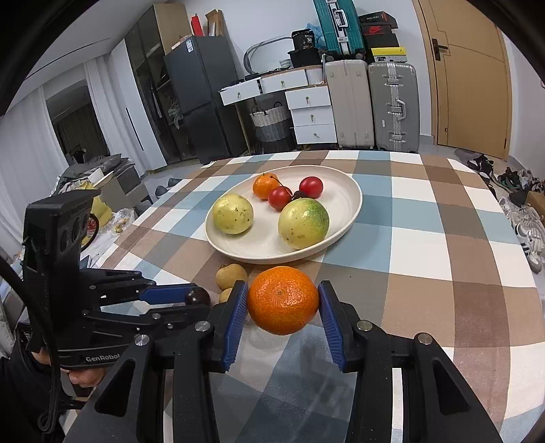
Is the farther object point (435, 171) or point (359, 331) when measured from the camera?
point (435, 171)

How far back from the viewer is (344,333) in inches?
2.91

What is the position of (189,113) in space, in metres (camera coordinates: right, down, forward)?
(-1.377, -1.800, 2.487)

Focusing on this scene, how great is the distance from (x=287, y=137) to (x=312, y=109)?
0.559 metres

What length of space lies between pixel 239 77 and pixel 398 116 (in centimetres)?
234.6

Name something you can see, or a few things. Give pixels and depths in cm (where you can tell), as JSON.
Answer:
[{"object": "orange mandarin", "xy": [283, 306], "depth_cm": 10.2}, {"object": "door", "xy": [470, 75]}, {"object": "table", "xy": [443, 238], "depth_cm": 20.7}]

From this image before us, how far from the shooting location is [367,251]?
0.227 meters

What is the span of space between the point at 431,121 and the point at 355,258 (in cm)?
310.0

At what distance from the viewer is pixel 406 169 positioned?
1.165 ft

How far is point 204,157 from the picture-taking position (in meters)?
2.987

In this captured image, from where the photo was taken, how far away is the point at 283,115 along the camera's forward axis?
2.125 meters

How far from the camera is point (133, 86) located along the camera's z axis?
242.2 centimetres

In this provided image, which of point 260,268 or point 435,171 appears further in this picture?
point 435,171

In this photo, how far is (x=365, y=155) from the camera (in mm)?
435

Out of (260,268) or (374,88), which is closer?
(260,268)

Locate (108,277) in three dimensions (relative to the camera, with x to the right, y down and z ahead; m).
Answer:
(-0.151, 0.036, 0.131)

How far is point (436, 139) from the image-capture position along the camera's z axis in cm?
212.7

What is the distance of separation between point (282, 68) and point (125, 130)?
3.473 metres
